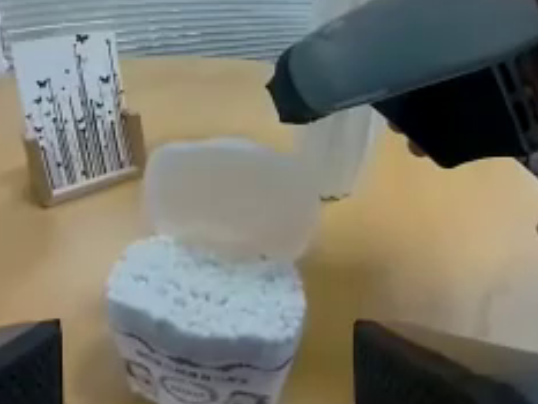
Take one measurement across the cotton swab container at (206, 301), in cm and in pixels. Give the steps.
True size ≈ 6.9 cm
Opposite edges: (118, 262), (304, 299)
Apparent size = √((304 - 118)² + (299 - 262)²) = 190 px
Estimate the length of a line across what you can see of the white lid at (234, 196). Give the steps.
True size ≈ 7.0 cm
Opposite edges: (146, 189), (318, 204)
Apparent size = √((318 - 146)² + (204 - 189)²) = 173 px
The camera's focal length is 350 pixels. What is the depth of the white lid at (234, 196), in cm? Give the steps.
Distance from the camera = focal length × true size / apparent size = 350 × 7.0 / 173 = 14.2 cm
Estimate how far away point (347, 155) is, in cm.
28.0
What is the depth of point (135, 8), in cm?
84.0
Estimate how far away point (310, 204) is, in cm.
13.1
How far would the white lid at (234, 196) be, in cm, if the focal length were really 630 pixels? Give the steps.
Distance from the camera = focal length × true size / apparent size = 630 × 7.0 / 173 = 25.5 cm
